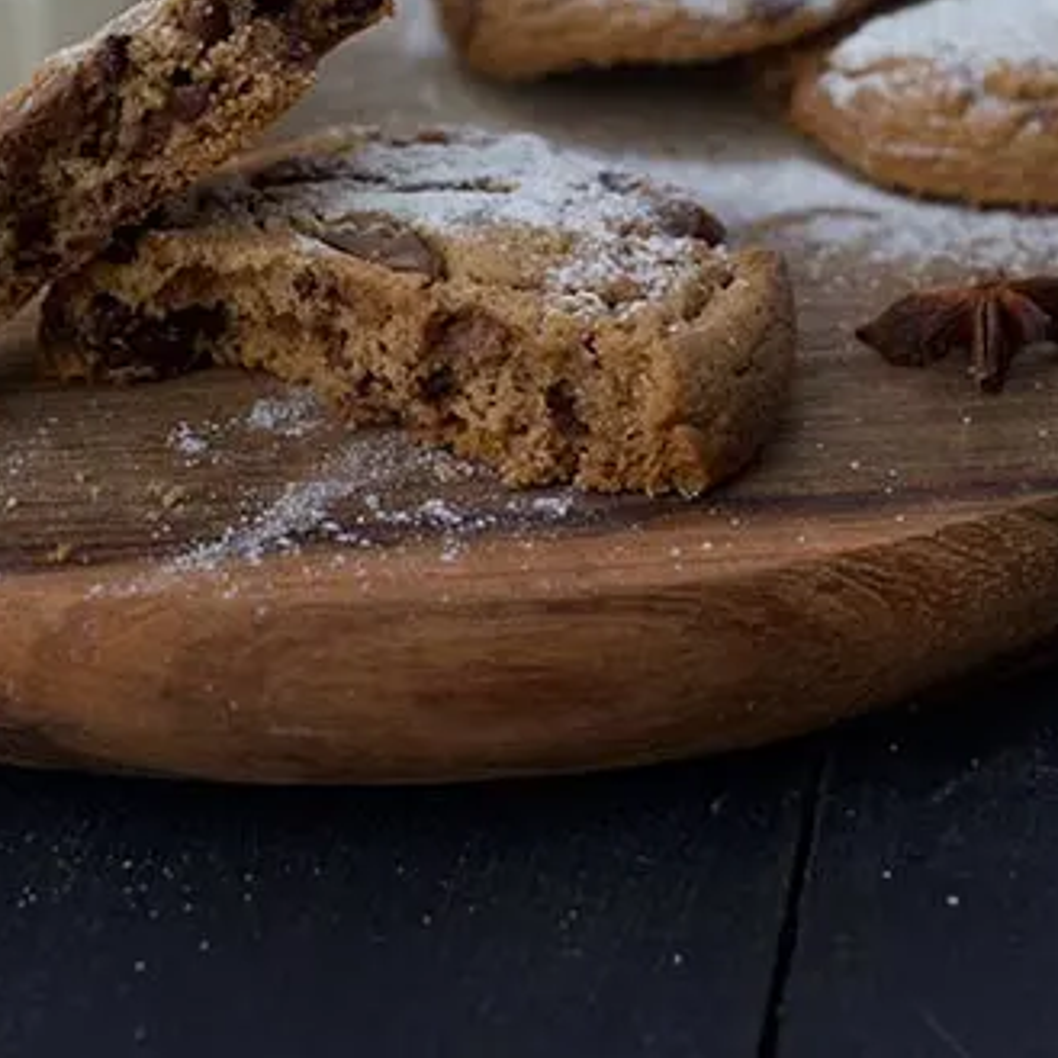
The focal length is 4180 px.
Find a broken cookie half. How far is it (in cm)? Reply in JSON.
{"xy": [458, 303], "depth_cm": 39.0}
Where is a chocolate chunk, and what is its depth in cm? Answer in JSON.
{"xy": [152, 336], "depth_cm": 40.5}
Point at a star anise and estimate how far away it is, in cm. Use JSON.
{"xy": [985, 323], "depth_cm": 40.8}
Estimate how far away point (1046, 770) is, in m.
0.377
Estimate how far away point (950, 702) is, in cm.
38.5
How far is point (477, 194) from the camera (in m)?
0.411
